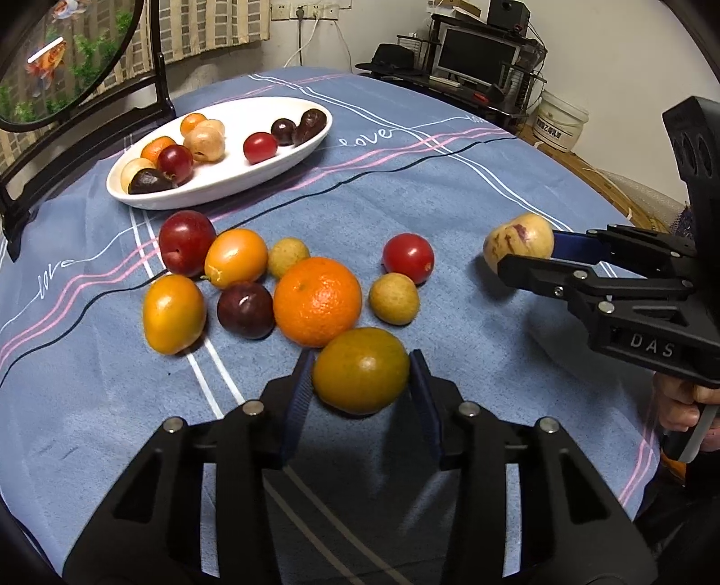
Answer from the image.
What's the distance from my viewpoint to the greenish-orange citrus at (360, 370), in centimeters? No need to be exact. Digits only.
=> 10
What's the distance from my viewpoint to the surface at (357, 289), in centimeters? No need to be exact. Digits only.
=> 13
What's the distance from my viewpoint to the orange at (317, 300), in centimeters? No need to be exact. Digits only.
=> 12
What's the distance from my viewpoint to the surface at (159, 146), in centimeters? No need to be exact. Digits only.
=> 20
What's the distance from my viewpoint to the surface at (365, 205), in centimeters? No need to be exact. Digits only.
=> 21
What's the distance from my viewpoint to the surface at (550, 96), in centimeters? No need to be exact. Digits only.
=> 80
